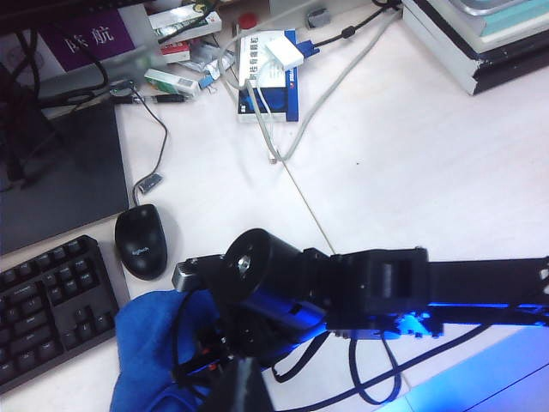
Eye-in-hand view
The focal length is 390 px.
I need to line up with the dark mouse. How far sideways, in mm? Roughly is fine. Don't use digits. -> One hundred seventy-nine millimetres to the left
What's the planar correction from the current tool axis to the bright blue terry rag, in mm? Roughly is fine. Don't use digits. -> One hundred five millimetres to the left, two hundred ten millimetres down
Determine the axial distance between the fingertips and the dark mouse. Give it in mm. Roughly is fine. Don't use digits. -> Three hundred fifty-eight millimetres
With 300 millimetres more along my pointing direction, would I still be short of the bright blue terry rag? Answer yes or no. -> No
